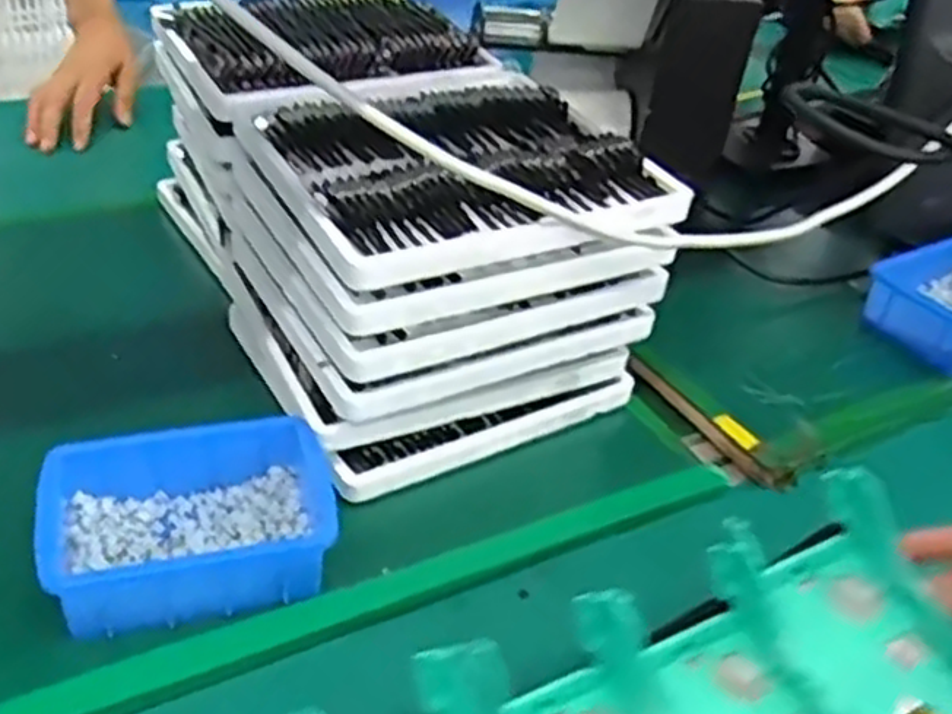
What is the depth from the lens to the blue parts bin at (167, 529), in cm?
50.5
